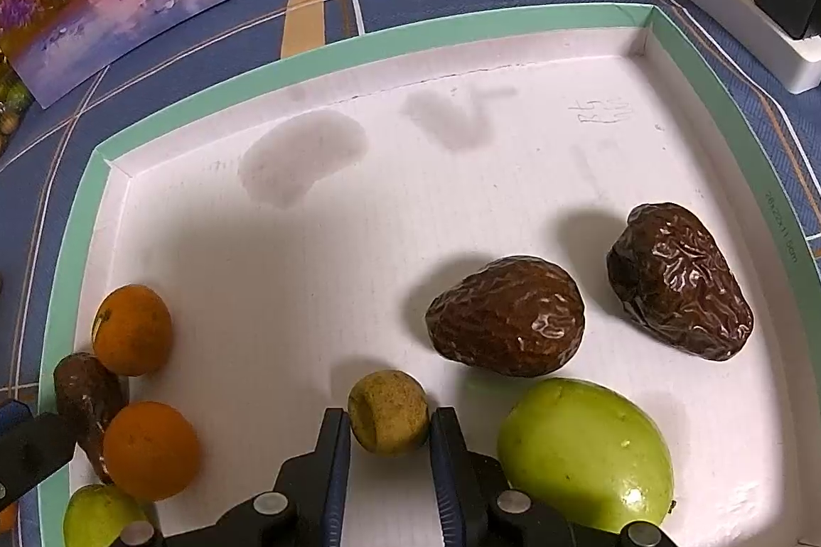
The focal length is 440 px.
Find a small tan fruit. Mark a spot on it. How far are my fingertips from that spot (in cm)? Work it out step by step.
Where the fingertips would meet: at (388, 428), depth ≈ 12.9 cm
Small tan fruit: at (389, 413), depth ≈ 11.4 cm
Ahead = object depth - fingertip depth = 11.4 - 12.9 = -1.5 cm
Right of the fingertips ≈ 0.0 cm
Down from the fingertips ≈ -0.9 cm
Distance = √(ahead² + right² + down²) = √((-1.5)² + 0.0² + (-0.9)²) = 1.7 cm
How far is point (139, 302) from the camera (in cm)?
14.7
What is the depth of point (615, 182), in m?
0.142
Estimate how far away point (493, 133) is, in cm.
16.1
